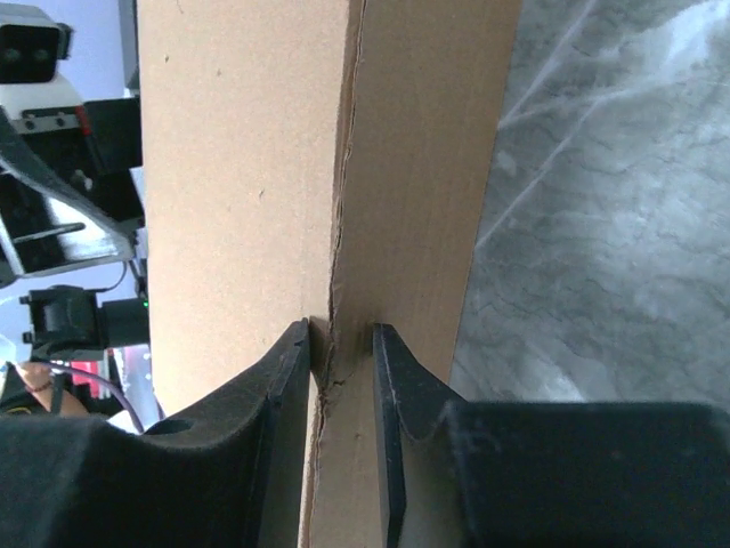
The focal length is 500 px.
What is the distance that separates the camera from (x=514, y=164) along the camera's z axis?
0.150 metres

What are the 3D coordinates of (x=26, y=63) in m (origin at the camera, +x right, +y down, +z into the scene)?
(-0.220, -0.137, 0.318)

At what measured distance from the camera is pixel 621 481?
0.031m

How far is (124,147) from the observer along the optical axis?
36.0 centimetres

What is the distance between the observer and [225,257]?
0.186 m

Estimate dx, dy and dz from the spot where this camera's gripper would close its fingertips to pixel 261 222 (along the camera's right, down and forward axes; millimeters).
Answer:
(-28, -35, 10)

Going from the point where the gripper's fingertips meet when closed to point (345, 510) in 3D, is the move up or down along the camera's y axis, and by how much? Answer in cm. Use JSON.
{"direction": "down", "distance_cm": 5.9}

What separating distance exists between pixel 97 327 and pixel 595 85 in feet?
2.063

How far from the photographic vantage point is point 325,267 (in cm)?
13.1

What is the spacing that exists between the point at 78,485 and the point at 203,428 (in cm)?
4.1

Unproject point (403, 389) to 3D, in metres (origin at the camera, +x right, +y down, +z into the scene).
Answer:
(0.007, 0.021, 0.090)

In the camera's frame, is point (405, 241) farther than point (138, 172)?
No

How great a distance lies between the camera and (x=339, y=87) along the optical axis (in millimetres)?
117

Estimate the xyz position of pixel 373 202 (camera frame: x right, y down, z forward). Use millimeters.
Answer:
(2, -18, 127)

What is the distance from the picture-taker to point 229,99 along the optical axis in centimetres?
17.1

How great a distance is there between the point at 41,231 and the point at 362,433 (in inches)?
9.85

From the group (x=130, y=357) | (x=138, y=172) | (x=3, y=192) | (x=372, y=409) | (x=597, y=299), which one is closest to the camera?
(x=597, y=299)

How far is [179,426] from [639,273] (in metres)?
0.109

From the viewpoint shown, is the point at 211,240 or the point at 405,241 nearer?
the point at 405,241

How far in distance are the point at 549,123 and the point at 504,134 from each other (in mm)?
16

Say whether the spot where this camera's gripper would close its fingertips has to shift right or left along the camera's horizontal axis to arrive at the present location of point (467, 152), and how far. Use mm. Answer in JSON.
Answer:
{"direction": "right", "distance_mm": 35}

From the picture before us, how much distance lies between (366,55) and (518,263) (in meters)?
0.077

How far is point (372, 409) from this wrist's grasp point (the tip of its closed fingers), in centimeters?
2.5

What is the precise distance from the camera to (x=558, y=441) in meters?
0.032

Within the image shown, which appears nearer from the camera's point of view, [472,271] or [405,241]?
[405,241]

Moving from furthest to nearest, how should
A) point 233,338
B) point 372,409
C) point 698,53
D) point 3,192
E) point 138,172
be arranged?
point 138,172
point 3,192
point 233,338
point 372,409
point 698,53

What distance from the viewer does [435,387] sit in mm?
91
